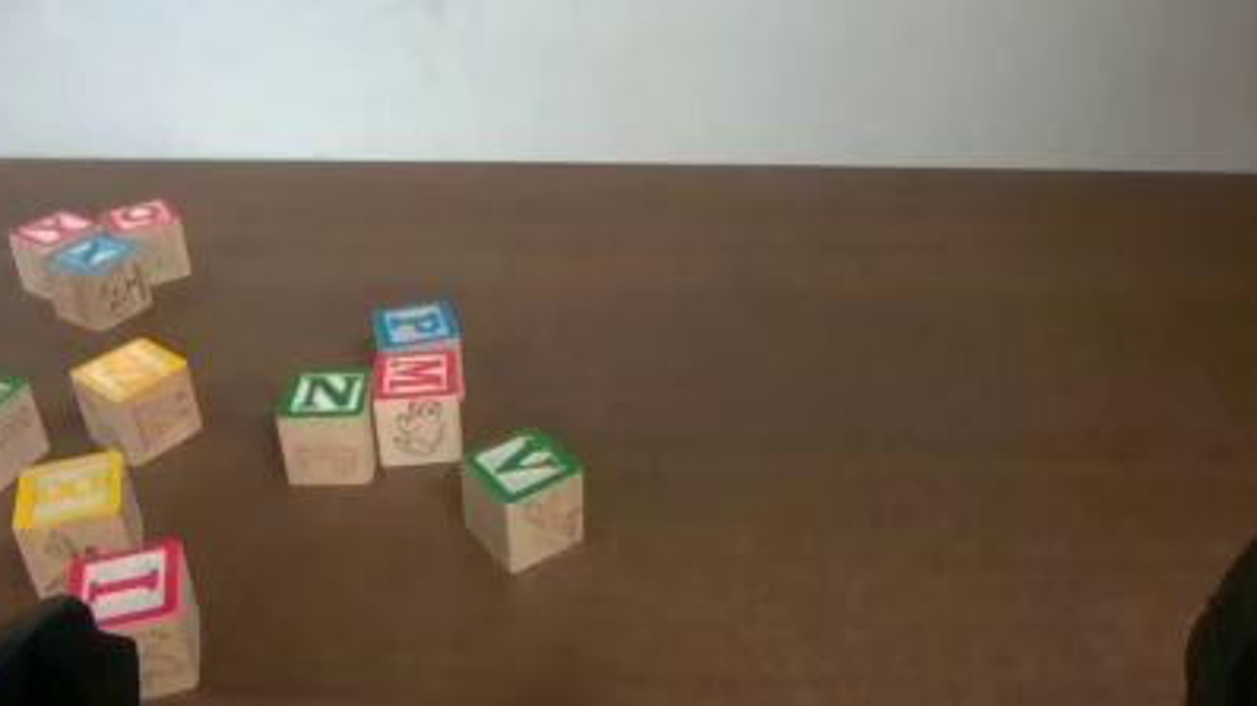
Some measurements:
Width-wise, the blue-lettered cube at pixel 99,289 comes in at 1.7 inches.
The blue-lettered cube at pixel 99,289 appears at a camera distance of 17.7 inches.
